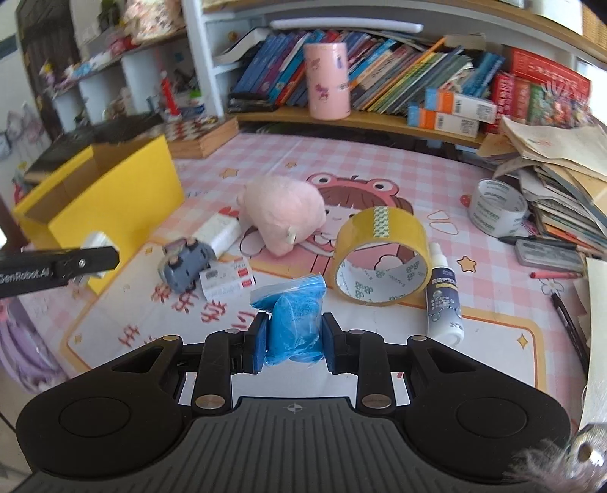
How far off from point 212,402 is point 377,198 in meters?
0.37

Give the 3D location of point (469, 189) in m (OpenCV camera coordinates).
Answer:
(0.282, -0.099, 0.383)

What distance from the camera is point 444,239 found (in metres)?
0.31

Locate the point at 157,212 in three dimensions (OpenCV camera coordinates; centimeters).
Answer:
(-20.1, -5.7, 38.3)

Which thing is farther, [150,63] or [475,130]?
[150,63]

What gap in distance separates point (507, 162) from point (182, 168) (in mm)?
607

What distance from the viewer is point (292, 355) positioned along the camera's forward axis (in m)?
0.12

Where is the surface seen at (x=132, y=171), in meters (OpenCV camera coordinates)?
(-0.212, -0.107, 0.322)

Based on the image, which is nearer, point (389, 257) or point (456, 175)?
point (389, 257)

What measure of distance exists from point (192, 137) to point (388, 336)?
51.8 centimetres

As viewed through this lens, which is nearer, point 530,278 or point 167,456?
point 167,456

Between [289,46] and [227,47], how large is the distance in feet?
0.70

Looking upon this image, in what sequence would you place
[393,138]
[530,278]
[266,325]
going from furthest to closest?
[393,138] > [530,278] > [266,325]

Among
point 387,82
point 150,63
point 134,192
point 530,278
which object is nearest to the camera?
point 530,278

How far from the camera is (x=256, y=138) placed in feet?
1.94

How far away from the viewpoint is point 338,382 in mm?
209

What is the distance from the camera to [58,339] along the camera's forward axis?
10.00 inches

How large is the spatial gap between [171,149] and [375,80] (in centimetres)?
46.5

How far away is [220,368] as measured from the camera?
0.231 ft

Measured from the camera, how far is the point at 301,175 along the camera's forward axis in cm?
44.7

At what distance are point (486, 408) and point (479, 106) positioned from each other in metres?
0.55

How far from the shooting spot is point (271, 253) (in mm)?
325

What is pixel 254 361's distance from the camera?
3.69 inches
